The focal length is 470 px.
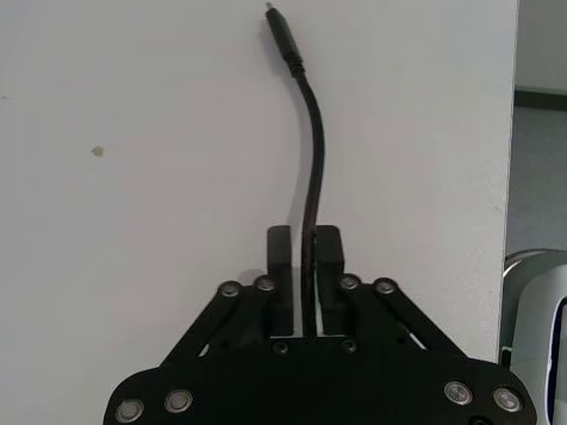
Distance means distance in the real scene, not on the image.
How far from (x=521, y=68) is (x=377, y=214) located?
2.827 ft

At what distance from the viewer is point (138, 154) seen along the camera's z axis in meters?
0.217

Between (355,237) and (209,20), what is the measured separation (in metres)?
0.134

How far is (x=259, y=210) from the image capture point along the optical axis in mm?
199

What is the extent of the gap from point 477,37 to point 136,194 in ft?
0.561

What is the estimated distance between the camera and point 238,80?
222mm

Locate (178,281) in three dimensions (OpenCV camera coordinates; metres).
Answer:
(-0.044, 0.029, 0.194)

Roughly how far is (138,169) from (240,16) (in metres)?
0.092

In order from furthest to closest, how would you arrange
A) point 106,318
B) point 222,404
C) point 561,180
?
point 561,180, point 106,318, point 222,404

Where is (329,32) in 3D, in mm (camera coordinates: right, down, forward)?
(22, -86, 223)

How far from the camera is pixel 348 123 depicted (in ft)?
0.674

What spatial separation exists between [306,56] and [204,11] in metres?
0.062

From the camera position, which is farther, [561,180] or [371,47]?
[561,180]

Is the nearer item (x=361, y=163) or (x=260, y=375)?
(x=260, y=375)

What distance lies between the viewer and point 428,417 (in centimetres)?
9.6

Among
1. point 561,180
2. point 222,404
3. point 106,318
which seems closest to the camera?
point 222,404

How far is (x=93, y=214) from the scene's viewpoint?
0.687 ft

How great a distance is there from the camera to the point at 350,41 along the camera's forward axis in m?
0.221

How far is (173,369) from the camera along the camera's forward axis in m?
0.108

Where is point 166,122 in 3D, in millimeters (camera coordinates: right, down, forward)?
(-55, -42, 221)

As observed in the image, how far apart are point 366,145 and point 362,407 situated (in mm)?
126

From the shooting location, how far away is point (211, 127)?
0.708 feet

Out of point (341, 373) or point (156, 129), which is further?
point (156, 129)
